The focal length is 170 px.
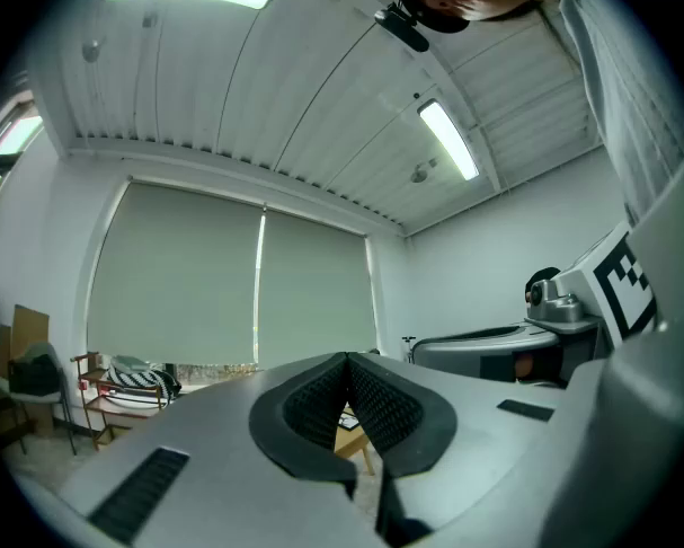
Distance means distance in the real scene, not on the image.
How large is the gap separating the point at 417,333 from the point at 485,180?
10.396 ft

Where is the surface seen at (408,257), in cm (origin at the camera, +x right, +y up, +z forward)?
(152.2, 37.2, 371.7)

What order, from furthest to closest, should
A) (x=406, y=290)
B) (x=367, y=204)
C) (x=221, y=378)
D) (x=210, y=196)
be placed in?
(x=406, y=290)
(x=367, y=204)
(x=210, y=196)
(x=221, y=378)

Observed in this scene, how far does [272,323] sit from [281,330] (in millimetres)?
143

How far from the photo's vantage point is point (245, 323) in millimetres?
1671

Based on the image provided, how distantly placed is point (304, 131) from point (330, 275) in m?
1.911

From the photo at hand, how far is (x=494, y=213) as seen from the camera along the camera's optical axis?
238.0cm

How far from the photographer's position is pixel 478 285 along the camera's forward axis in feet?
8.424

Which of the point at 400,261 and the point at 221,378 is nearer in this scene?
the point at 221,378

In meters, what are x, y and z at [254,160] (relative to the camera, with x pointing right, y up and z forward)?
(-1.124, 1.432, 1.776)

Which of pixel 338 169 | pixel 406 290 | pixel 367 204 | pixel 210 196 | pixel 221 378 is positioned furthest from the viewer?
pixel 406 290

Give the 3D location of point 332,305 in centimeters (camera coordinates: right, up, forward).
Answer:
(-13.1, -44.9, 242.9)

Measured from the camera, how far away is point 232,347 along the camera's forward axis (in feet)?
4.996

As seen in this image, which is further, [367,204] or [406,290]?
[406,290]

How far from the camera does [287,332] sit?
76.18 inches

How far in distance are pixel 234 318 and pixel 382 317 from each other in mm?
2184

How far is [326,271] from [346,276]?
0.387 meters

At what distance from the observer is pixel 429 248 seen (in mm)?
3373

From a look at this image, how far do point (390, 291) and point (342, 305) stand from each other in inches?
39.22

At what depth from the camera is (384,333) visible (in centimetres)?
271.6

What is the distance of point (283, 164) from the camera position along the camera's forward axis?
190.8cm

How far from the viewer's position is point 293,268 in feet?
7.191

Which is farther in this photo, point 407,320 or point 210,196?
point 407,320
